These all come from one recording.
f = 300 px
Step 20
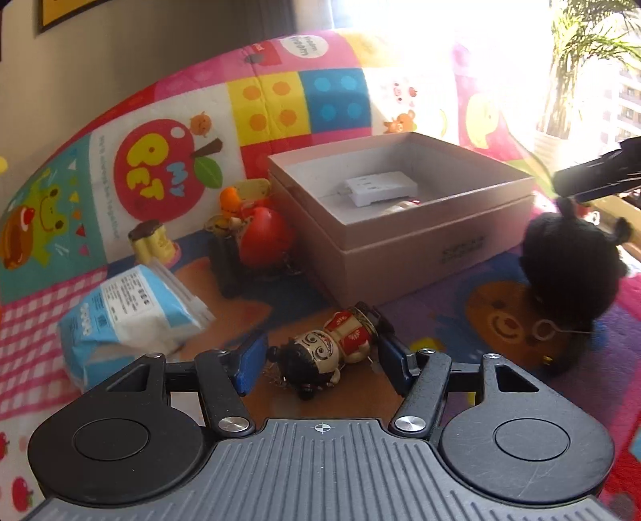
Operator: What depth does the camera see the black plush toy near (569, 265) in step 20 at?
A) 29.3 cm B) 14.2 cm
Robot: B) 14.2 cm
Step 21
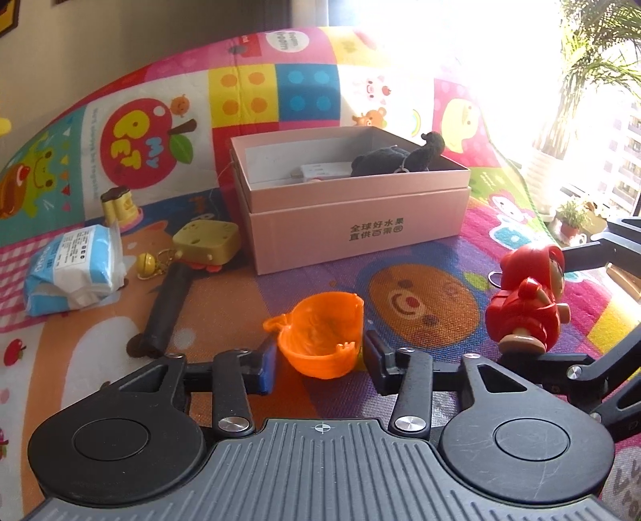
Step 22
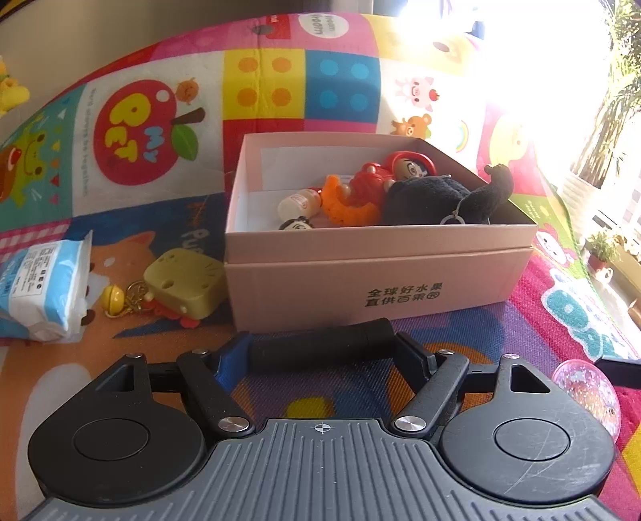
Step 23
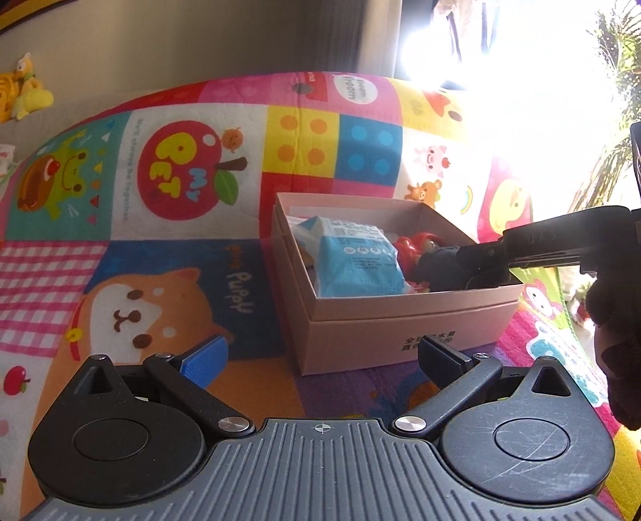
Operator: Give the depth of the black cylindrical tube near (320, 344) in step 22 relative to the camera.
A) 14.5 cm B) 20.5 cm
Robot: A) 14.5 cm
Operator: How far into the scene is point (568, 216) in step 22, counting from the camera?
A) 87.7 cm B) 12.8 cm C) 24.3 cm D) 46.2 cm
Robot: D) 46.2 cm
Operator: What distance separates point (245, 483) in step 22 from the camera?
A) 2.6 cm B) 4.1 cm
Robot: B) 4.1 cm
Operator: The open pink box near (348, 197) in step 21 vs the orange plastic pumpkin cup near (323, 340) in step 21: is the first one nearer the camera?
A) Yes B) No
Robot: B) No
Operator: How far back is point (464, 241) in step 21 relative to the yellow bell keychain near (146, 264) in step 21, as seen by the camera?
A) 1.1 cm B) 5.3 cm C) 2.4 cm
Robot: B) 5.3 cm
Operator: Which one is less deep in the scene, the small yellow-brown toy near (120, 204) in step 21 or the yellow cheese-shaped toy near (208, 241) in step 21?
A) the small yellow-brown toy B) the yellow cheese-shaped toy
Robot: B) the yellow cheese-shaped toy
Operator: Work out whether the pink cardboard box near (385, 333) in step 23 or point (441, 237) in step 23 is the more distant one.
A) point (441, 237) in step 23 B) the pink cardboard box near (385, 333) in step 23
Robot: A) point (441, 237) in step 23
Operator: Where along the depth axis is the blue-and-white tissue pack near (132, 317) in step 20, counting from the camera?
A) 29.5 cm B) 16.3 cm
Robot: B) 16.3 cm
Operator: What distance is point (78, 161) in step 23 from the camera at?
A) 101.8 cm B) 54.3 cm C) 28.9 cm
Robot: C) 28.9 cm
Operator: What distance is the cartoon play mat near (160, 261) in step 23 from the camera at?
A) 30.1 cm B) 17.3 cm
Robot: A) 30.1 cm
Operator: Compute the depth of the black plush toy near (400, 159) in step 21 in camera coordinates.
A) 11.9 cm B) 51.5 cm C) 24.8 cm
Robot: C) 24.8 cm
